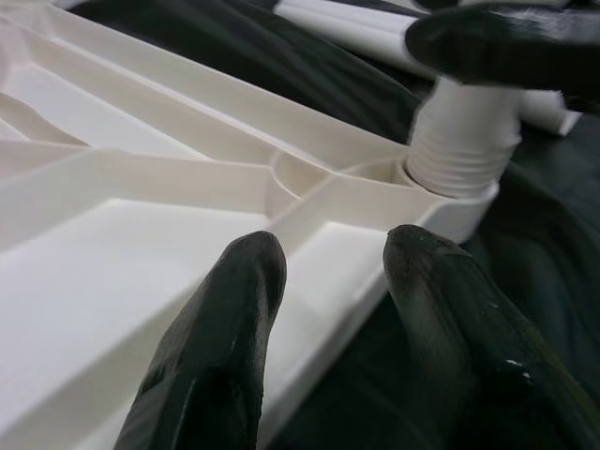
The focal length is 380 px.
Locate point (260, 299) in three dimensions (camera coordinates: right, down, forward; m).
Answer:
(-0.008, 0.014, 0.071)

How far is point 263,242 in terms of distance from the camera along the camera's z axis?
0.296 ft

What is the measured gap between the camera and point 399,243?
0.092 m

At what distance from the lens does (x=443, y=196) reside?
0.185 metres

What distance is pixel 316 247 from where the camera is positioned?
0.178m

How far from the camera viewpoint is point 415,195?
18.3 cm

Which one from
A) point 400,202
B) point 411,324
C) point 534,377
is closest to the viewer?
point 534,377

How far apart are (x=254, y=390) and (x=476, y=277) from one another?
4.5 cm

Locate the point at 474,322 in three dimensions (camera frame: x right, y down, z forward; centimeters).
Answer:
(2.8, 1.6, 6.1)

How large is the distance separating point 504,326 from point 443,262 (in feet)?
0.057

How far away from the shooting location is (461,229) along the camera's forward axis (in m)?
0.193

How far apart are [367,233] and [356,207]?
0.046ft

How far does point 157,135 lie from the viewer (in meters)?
0.243

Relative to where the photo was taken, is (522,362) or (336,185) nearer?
(522,362)

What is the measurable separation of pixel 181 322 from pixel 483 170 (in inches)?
6.14

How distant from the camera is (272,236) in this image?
95 mm

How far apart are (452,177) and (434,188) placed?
0.010 metres

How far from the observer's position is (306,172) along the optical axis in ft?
0.629

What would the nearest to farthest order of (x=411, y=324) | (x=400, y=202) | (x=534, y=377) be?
(x=534, y=377), (x=411, y=324), (x=400, y=202)

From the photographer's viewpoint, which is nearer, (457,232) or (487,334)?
(487,334)

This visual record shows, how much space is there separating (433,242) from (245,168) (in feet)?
0.395

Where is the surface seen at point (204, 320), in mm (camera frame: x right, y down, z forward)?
(-17, 16, 63)

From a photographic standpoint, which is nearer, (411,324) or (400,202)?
(411,324)
